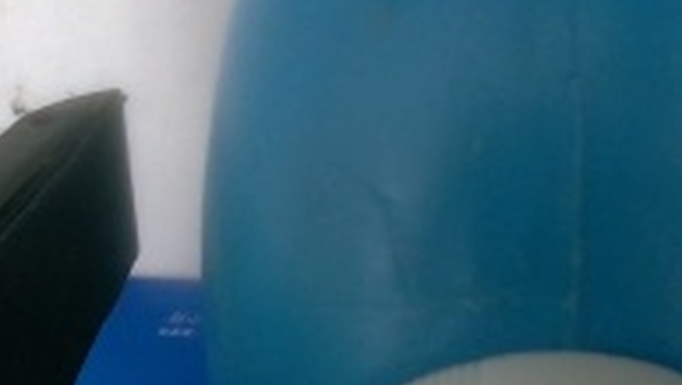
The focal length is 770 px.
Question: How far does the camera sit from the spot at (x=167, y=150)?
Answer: 31.3 centimeters

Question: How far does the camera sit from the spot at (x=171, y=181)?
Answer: 32.0 centimeters

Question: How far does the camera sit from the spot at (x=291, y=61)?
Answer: 6.2 centimeters

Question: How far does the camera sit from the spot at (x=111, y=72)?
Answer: 29.9 centimeters

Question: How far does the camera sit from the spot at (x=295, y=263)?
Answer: 6.2 centimeters

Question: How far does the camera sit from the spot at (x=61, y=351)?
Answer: 8.5 centimeters

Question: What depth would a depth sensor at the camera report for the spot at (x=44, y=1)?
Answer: 28.8 centimeters

